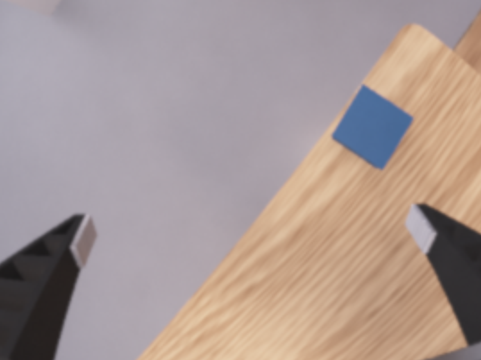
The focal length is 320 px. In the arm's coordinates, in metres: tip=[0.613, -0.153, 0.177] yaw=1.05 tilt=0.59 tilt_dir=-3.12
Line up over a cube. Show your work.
Cube: pixel (372, 128)
Where the gripper would land: (304, 182)
Gap right in the picture ≈ 0.049 m
Gap up in the picture ≈ 0.037 m
Picture right, in the arm's axes = (cos(yaw), sin(yaw)) = (cos(1.05), sin(1.05)) = (0.498, 0.867)
Picture up, in the arm's axes = (-sin(yaw), cos(yaw)) = (-0.867, 0.498)
Move = gap right * picture right + gap up * picture up = 0.049 * (0.498, 0.867) + 0.037 * (-0.867, 0.498) = (-0.008, 0.061) m
Target = tip + move = (0.613, -0.153) + (-0.008, 0.061) = (0.605, -0.092) m
Length of the move = sqrt((-0.008)^2 + 0.061^2) = 0.062 m
Lined up already (within 0.02 m)? 0.062 >= 0.02, so no
